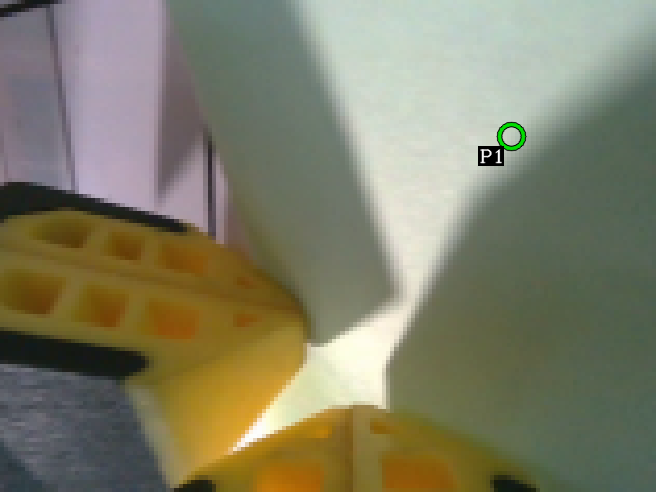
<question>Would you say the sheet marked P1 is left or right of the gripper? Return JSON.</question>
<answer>{"answer": "right"}</answer>
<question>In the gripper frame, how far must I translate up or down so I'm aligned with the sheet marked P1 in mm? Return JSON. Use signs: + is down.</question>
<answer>{"down_mm": -60}</answer>
